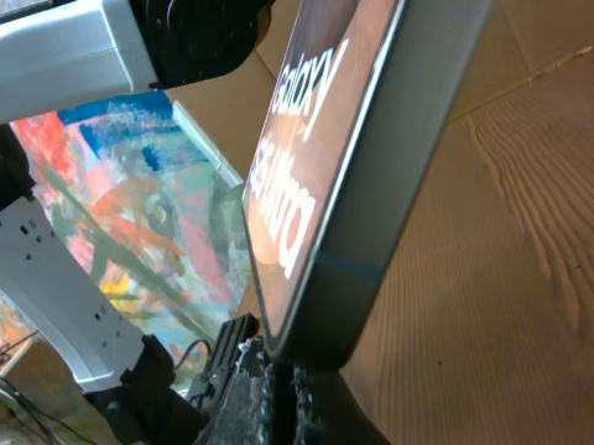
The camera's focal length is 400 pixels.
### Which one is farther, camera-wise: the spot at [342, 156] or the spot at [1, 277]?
The spot at [1, 277]

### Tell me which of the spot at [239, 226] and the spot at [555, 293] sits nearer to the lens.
The spot at [555, 293]

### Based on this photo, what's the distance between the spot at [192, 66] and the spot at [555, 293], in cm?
36.5 centimeters

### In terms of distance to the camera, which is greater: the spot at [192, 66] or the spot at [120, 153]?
The spot at [120, 153]

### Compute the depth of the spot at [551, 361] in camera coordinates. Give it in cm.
33.3 centimeters

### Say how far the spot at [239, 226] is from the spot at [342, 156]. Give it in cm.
97.9 centimeters

